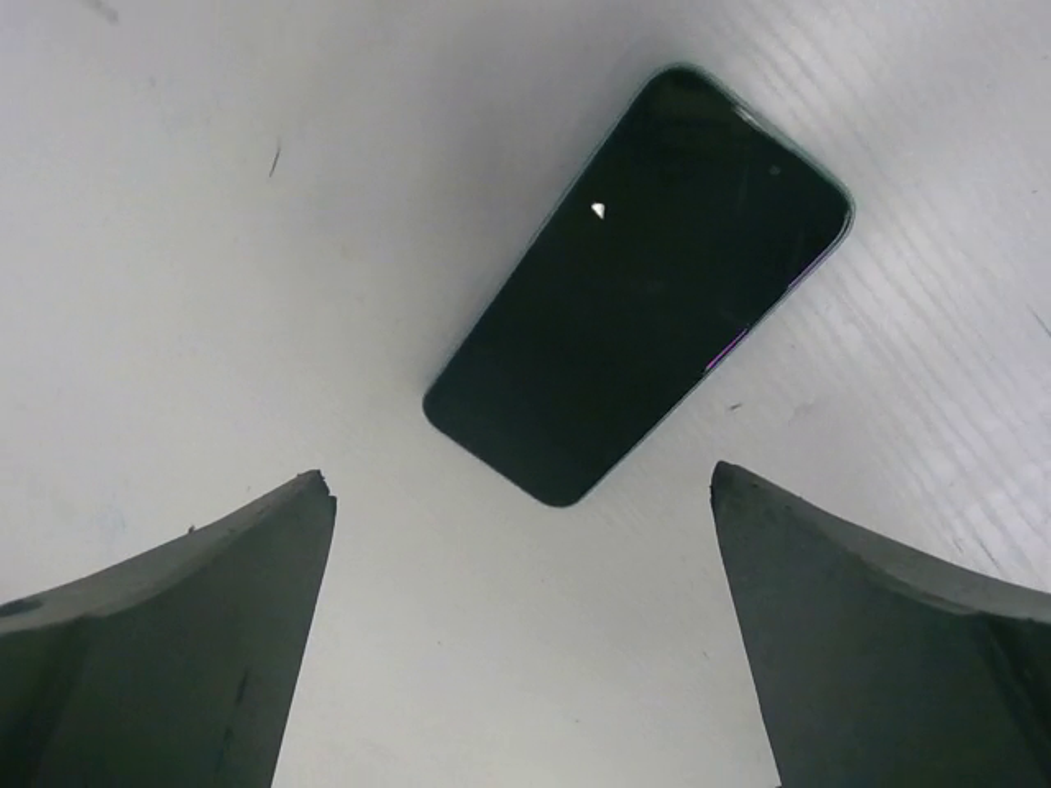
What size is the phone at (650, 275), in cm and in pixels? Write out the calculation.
Actual span ≈ 14.5 cm
Endpoints: (495, 470), (767, 130)
Apparent span = √((767 - 495)² + (470 - 130)²) = 435 px
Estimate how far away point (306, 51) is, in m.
0.19
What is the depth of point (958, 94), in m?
0.16
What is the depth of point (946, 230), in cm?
17.9
